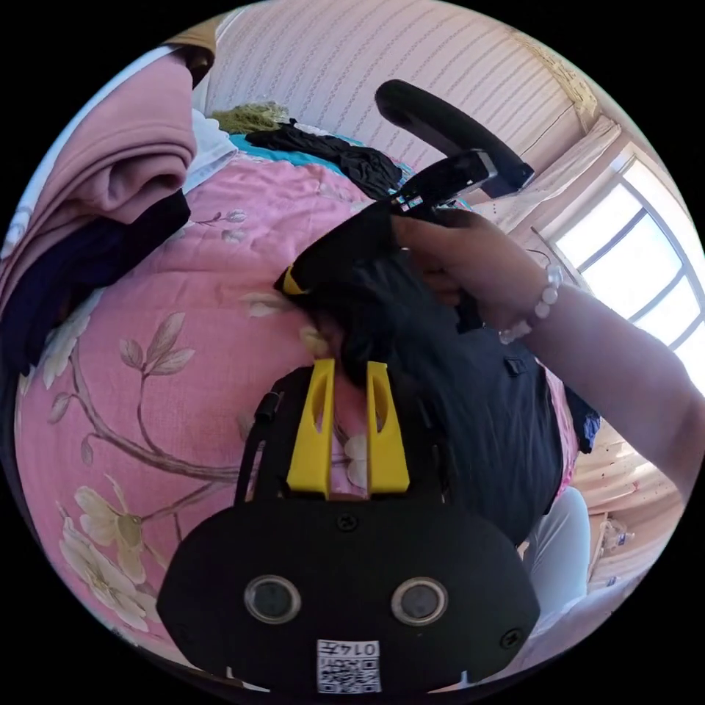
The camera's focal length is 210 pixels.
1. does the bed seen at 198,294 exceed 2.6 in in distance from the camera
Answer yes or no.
Yes
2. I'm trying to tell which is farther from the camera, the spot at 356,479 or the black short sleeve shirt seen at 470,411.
The black short sleeve shirt seen at 470,411
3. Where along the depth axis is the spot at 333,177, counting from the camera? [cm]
~34.8 cm
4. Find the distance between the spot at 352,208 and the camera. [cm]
~30.4 cm
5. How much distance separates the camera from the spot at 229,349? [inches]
~5.1 in
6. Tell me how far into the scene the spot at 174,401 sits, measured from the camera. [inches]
~3.8 in
